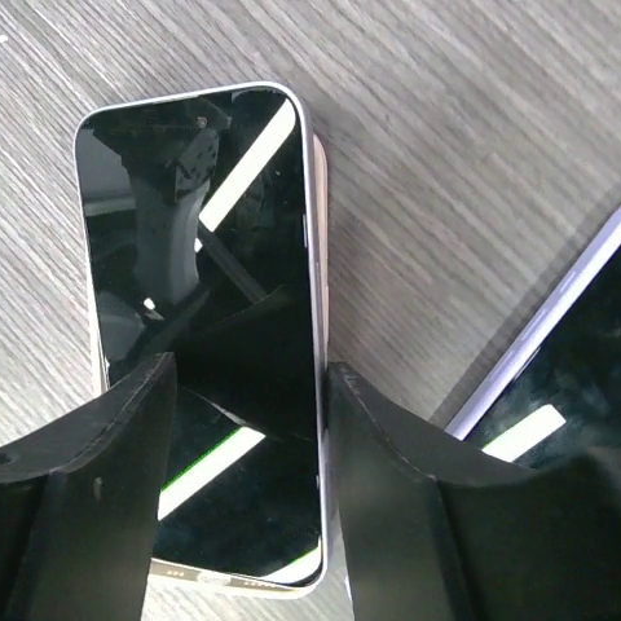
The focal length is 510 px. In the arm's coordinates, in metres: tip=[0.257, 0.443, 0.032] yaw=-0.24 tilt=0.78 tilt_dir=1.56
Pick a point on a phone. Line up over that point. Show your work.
Phone: at (202, 186)
Spot straight below the gripper: (248, 371)
Offset right in the image ≈ -0.011 m
Offset up in the image ≈ 0.052 m
Image right, in the arm's axes = (cos(yaw), sin(yaw)) = (cos(-0.24), sin(-0.24)) = (0.971, -0.238)
Image up, in the arm's axes = (-sin(yaw), cos(yaw)) = (0.238, 0.971)
Move = offset right * image right + offset up * image up = -0.011 * (0.971, -0.238) + 0.052 * (0.238, 0.971) = (0.002, 0.053) m
Target = tip + move = (0.257, 0.443) + (0.002, 0.053) = (0.259, 0.496) m
Length of the move = sqrt(0.002^2 + 0.053^2) = 0.053 m
Lined up before the move (within 0.02 m)? 0.053 >= 0.02, so no
